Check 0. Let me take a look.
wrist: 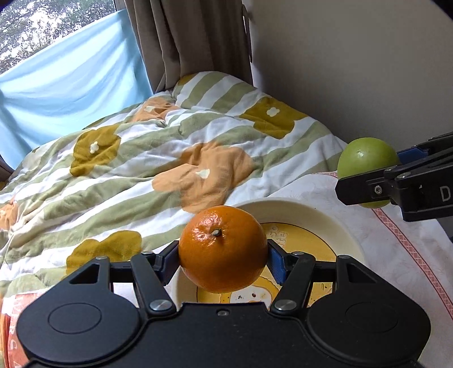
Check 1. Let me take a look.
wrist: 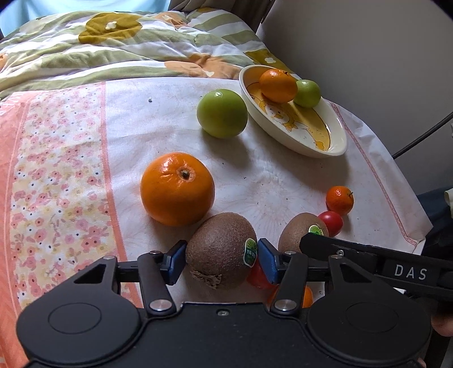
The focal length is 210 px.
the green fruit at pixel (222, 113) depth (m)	0.204
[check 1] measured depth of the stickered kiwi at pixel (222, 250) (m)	0.129
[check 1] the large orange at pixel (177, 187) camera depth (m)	0.143
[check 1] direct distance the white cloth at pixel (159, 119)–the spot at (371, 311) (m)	0.246
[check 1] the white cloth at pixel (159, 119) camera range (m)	0.222
